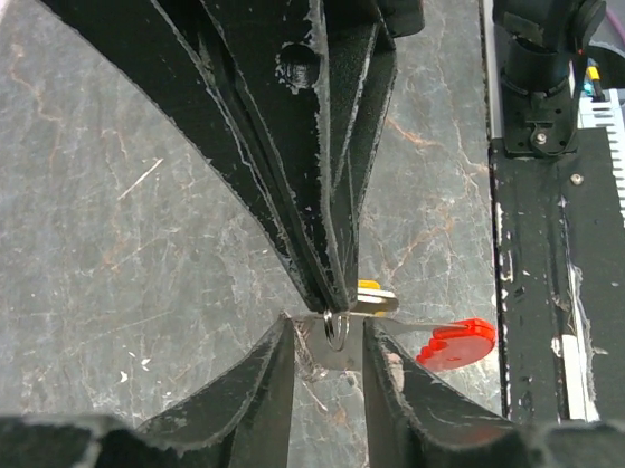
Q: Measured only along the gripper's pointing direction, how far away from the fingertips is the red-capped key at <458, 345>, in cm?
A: 1.8 cm
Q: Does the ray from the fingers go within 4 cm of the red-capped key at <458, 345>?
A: No
